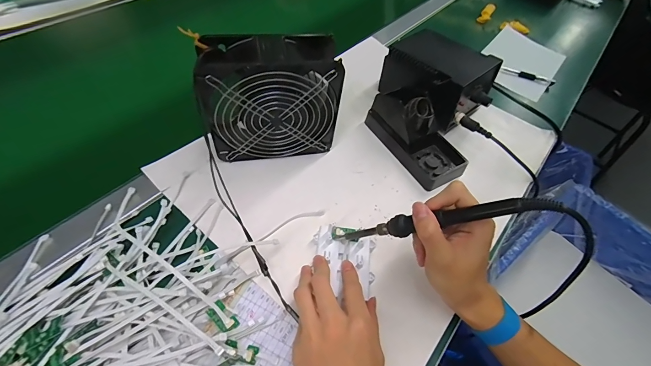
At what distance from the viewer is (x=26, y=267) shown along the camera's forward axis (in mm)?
327

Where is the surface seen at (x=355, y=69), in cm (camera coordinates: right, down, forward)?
(5.1, -19.0, 54.1)

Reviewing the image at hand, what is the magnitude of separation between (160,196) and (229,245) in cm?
10.7

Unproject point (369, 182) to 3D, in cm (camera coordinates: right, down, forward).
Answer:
(6.0, -0.1, 43.6)

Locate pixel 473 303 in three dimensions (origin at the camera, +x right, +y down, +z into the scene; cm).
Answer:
(14.1, 11.5, 30.2)

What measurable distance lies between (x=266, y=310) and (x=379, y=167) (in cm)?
24.0

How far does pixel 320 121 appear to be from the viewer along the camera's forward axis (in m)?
0.40

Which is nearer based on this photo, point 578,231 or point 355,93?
point 355,93

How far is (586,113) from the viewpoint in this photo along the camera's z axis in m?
1.36

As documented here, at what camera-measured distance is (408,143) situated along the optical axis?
1.462 ft

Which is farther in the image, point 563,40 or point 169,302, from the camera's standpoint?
point 563,40

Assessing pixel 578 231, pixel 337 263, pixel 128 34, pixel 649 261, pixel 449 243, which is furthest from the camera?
pixel 128 34

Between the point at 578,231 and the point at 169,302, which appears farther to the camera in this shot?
the point at 578,231

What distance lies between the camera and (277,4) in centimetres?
93.1

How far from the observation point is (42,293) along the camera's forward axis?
1.015 ft

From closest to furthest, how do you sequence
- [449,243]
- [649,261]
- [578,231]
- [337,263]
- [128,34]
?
[449,243] → [337,263] → [649,261] → [578,231] → [128,34]

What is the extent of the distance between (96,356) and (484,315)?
1.129 feet

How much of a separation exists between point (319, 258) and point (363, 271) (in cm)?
5.0

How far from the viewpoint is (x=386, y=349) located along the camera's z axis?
0.32m

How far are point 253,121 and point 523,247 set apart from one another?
1.700ft

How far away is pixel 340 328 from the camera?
10.30 inches

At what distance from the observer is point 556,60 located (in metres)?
0.66
